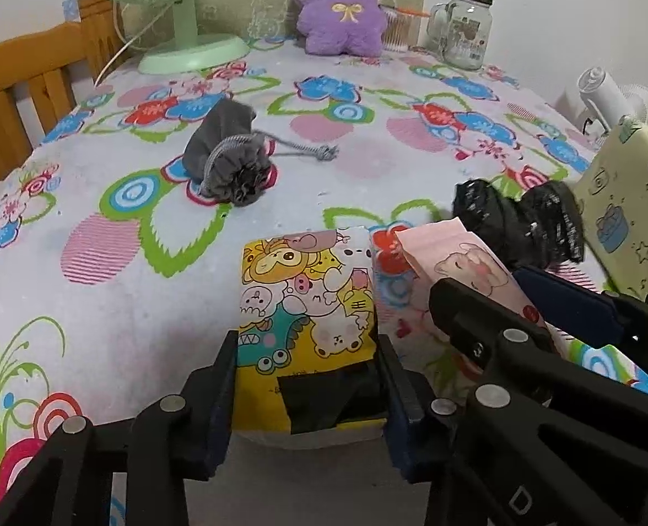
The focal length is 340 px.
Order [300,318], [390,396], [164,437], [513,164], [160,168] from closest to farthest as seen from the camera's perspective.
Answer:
1. [164,437]
2. [390,396]
3. [300,318]
4. [160,168]
5. [513,164]

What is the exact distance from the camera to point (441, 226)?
148mm

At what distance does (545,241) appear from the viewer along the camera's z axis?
6.56 inches

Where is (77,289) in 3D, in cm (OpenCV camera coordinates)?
(-13.5, 1.6, 15.1)

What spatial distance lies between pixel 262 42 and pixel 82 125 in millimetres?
347

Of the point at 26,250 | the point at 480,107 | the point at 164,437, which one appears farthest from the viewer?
the point at 480,107

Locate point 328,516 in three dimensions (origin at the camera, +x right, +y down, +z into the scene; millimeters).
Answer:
(3, 93, 99)

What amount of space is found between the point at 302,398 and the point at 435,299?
5.9cm

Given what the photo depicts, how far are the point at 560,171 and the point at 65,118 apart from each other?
55.7 centimetres

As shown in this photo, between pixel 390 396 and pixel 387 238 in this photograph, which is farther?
pixel 387 238

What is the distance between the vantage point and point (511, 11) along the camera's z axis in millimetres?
496

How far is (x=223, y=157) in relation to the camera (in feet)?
0.58

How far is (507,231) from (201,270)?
0.525 feet

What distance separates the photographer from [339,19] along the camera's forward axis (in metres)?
0.40

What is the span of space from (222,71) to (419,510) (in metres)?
0.46

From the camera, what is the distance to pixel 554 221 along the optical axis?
0.550 feet

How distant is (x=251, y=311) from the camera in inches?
4.29

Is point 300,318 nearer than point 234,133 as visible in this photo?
Yes

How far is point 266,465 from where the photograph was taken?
4.36 inches

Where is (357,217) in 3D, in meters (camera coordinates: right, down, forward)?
(0.020, -0.027, 0.201)

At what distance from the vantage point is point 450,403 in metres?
0.07

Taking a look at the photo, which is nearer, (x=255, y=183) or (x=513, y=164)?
(x=255, y=183)
